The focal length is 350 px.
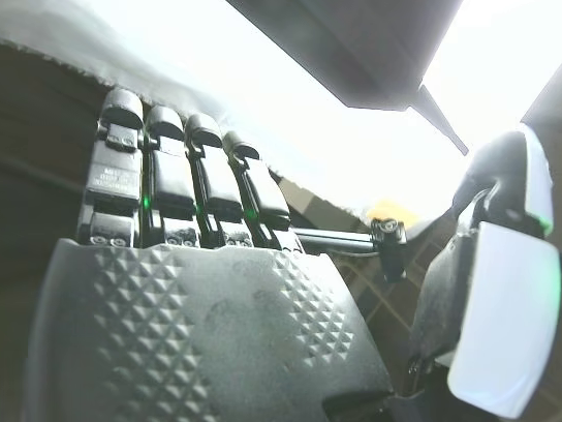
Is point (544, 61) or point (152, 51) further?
point (544, 61)

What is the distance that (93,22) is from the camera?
1.271 feet

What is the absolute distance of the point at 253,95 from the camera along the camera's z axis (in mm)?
497

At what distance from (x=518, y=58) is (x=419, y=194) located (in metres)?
0.300

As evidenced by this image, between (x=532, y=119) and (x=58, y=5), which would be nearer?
(x=58, y=5)

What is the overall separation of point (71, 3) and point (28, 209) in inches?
12.81

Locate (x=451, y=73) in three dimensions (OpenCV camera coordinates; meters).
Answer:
(0.291, -0.234, 0.579)

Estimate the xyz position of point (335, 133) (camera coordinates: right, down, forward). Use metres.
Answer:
(0.088, -0.123, 0.558)

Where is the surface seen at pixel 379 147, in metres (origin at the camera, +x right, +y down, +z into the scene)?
(0.170, -0.109, 0.591)

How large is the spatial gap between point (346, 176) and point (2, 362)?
0.550 meters

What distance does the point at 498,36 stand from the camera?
0.573 meters

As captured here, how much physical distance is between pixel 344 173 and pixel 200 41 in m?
0.293

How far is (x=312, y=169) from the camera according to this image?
0.573 m

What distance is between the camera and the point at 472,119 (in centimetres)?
63.7

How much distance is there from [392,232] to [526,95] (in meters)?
0.490

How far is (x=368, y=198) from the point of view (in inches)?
24.37

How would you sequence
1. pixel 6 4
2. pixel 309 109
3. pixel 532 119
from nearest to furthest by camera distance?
pixel 6 4
pixel 309 109
pixel 532 119

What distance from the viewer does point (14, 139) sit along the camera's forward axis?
0.568 m

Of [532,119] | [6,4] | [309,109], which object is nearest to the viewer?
[6,4]

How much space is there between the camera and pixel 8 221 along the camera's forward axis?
1.711 ft

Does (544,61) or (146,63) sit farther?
(544,61)

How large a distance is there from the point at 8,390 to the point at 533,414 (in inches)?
82.38

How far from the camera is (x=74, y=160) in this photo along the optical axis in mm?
624
